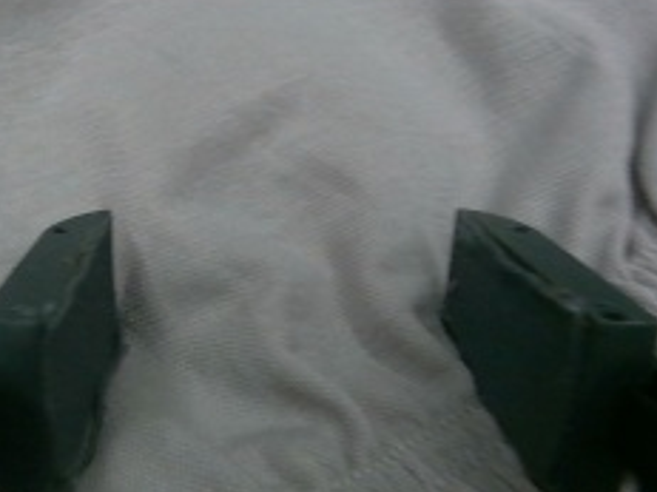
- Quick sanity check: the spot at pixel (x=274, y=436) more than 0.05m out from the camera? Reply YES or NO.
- YES
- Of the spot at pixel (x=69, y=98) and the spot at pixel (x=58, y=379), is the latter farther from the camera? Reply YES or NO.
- NO
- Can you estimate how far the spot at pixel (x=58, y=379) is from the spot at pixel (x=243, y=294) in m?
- Around 0.032m
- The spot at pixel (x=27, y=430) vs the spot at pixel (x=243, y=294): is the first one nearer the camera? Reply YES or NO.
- YES
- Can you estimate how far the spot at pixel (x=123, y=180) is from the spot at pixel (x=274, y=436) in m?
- Around 0.046m
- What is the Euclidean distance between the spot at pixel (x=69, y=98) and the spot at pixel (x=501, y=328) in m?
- Around 0.081m
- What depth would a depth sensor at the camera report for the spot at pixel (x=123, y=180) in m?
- Around 0.096m
